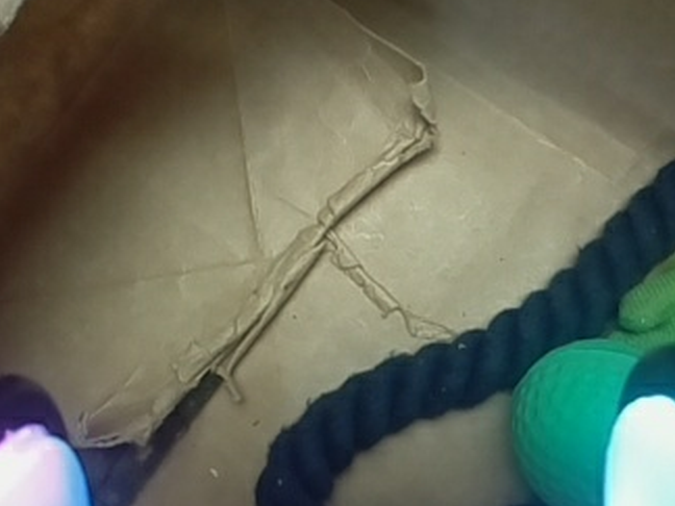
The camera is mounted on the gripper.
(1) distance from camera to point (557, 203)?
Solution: 188mm
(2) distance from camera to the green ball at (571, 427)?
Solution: 149mm
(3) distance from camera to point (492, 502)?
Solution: 182mm
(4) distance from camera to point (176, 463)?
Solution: 191mm
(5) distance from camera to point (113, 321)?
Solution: 194mm
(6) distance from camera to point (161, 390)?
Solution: 191mm
